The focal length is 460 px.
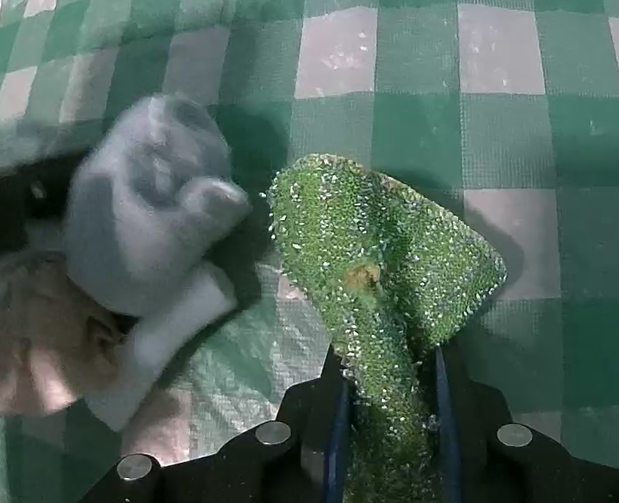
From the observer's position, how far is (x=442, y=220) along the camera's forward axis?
0.119 m

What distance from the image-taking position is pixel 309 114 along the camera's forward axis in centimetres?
15.6

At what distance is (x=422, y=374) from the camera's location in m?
0.111

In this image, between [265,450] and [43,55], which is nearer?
[265,450]

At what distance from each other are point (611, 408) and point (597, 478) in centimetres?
6.4

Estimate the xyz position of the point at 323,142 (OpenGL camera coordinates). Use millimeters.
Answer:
(4, 37, -153)

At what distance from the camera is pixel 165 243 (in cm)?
12.2

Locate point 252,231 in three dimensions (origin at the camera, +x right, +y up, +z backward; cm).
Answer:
(-1.9, 0.7, -15.2)

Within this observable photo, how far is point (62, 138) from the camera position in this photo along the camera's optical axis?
0.614 feet

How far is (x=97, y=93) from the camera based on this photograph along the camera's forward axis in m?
0.185

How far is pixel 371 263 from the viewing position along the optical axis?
0.367 ft

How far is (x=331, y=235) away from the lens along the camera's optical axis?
114 millimetres

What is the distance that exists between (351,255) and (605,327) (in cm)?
8.2

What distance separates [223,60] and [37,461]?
187mm

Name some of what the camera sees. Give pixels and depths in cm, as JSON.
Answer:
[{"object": "white folded cloth", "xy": [169, 339], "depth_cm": 13.3}, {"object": "beige cloth", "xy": [38, 347], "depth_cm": 11.8}, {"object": "green glittery scrub cloth", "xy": [391, 265], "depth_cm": 11.8}]

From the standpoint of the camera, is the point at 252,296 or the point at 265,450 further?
the point at 252,296

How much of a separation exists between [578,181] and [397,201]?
2.46 inches

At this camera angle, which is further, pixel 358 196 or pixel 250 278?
pixel 250 278
